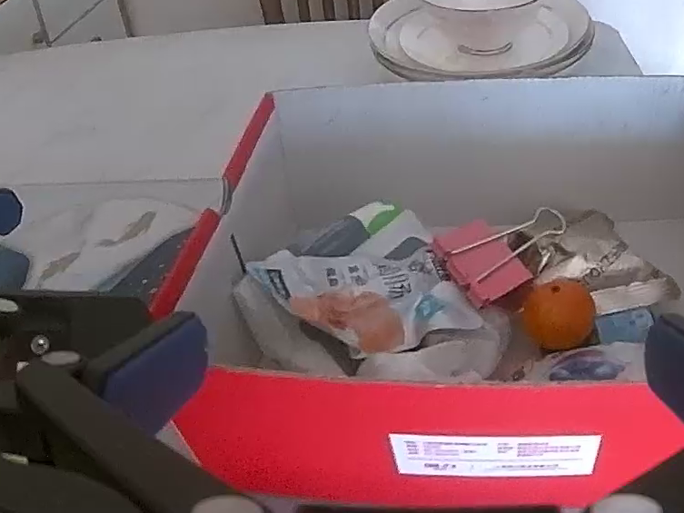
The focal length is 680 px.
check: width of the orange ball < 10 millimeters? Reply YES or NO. NO
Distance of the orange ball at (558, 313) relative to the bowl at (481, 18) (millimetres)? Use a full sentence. The bowl at (481, 18) and the orange ball at (558, 313) are 290 millimeters apart.
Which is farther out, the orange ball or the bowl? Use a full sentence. Seen from the camera, of the orange ball and the bowl the further one is the bowl.
